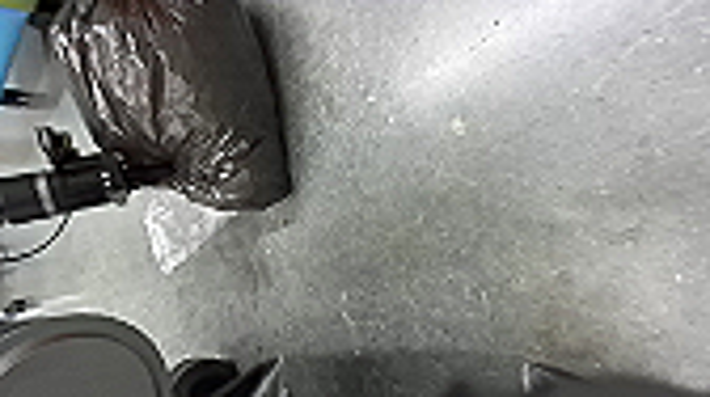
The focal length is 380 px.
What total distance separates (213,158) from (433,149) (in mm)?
272

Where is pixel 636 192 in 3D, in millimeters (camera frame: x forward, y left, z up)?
(312, -230, 5)

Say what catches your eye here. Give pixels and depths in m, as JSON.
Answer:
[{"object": "dark bag", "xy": [226, 95], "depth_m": 0.464}]

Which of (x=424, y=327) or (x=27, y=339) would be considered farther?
(x=424, y=327)

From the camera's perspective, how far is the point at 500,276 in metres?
0.384

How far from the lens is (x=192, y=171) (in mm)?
493

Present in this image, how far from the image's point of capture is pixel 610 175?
322mm

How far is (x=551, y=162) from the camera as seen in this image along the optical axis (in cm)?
34.9

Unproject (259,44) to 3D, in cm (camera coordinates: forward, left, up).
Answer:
(56.5, 13.9, 22.8)

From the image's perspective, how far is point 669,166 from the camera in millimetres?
297

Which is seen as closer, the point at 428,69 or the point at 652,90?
the point at 652,90

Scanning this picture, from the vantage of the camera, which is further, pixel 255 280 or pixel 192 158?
pixel 255 280

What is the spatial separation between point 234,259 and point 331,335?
9.10 inches

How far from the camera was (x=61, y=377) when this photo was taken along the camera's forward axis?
0.294 m

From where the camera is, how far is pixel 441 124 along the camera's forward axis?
16.15 inches

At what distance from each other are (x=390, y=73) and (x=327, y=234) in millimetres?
223

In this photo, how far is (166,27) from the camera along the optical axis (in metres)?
0.425

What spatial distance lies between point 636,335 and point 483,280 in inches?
5.14
